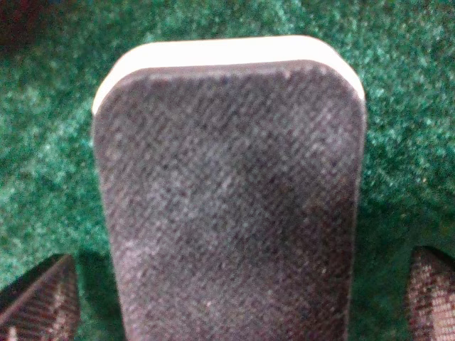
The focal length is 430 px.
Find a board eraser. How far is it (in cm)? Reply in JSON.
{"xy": [227, 185], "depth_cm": 8.7}
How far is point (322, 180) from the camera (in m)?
0.087
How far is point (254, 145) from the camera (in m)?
0.084
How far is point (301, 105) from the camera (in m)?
0.082
